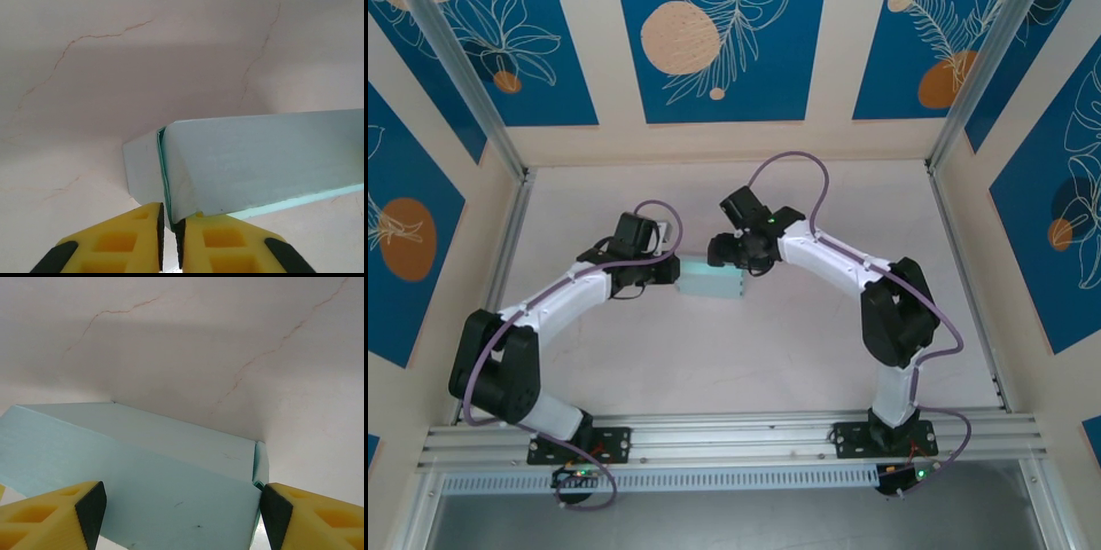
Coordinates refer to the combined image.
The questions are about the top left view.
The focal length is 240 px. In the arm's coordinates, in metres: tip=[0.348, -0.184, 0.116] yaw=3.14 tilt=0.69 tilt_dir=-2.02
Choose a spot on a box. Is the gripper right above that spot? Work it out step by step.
Box: pixel (265, 162)
Going straight down, the gripper lands at: (171, 215)
Error right in the picture: about 0.033 m
Error up in the picture: about 0.019 m
Picture right, in the arm's axes = (cos(yaw), sin(yaw)) = (cos(3.14), sin(3.14)) = (-1.000, 0.002)
Picture up, in the arm's axes = (-sin(yaw), cos(yaw)) = (-0.002, -1.000)
Move = error right * picture right + error up * picture up = 0.033 * (-1.000, 0.002) + 0.019 * (-0.002, -1.000) = (-0.033, -0.019) m
New position = tip + move = (0.348, -0.184) + (-0.033, -0.019) = (0.315, -0.203) m
Distance to move = sqrt((-0.033)^2 + (-0.019)^2) = 0.038 m
Lined up (within 0.02 m)? 0.038 >= 0.02, so no
